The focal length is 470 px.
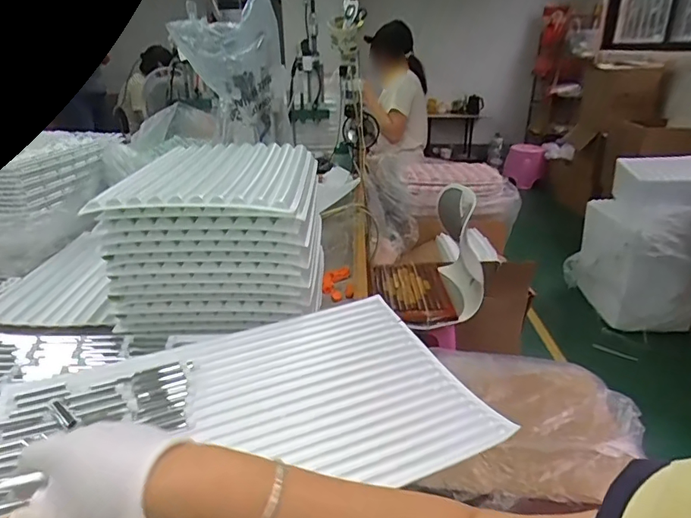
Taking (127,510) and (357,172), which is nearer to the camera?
(127,510)

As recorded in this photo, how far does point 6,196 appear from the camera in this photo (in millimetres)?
1085

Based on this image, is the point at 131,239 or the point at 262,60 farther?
the point at 262,60

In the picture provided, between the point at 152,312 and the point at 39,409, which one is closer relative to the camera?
the point at 39,409

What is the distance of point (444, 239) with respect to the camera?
2.004 metres

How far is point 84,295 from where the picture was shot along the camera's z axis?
0.922m

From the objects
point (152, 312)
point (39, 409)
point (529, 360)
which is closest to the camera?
point (39, 409)

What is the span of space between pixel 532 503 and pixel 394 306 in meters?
0.668

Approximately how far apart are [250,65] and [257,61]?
0.73 inches

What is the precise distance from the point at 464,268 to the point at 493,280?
461mm

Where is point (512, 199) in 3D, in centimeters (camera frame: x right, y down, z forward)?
(76.2, -27.4, 216.3)

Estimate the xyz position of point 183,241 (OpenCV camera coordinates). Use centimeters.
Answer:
(-24.1, -2.6, 70.7)

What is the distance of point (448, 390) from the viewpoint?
0.541 meters

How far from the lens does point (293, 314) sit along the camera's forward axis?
75.5cm

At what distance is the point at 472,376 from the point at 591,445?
26.6 cm

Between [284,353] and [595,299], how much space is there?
2.043m

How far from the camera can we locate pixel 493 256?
1884mm

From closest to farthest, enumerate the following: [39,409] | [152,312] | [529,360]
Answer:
[39,409] → [152,312] → [529,360]

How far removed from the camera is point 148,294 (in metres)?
0.743

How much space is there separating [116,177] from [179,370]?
980mm

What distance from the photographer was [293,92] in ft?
6.254

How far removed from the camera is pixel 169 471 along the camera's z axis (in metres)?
0.297

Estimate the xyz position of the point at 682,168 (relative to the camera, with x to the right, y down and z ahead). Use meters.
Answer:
(1.468, -0.394, 2.065)
